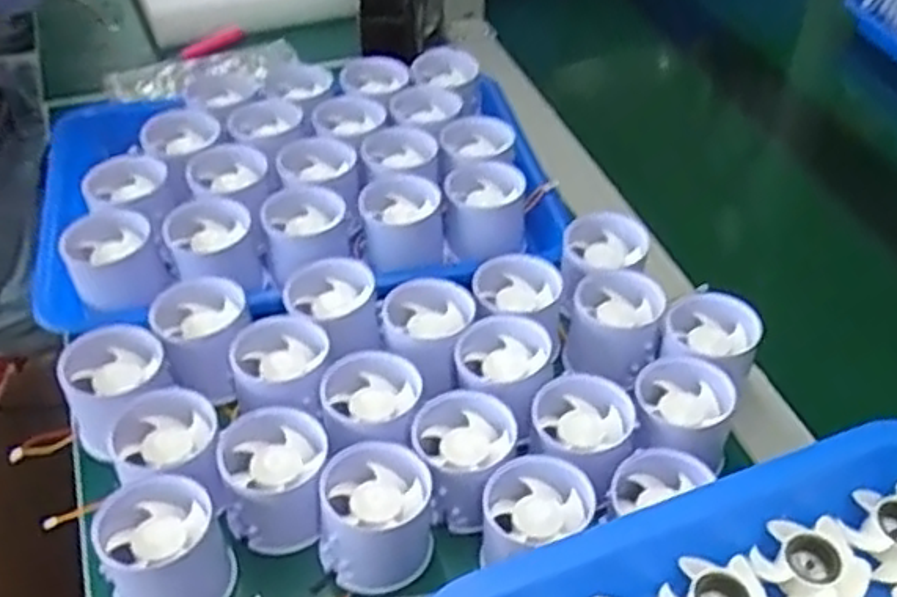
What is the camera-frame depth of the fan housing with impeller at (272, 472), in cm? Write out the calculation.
Edge pixels: (272, 407), (272, 556)
True span across the line of sight: about 7.5 cm
Apparent span = 556 - 407 = 149 px
Focal length: about 910 px
Distance = focal length * true span / apparent span = 910 * 7.5 / 149 = 45.8 cm
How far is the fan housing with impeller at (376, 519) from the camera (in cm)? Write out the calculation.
Edge pixels: (374, 441), (374, 596)
True span across the line of sight: about 7.6 cm
Apparent span = 596 - 441 = 155 px
Distance = focal length * true span / apparent span = 910 * 7.6 / 155 = 44.6 cm
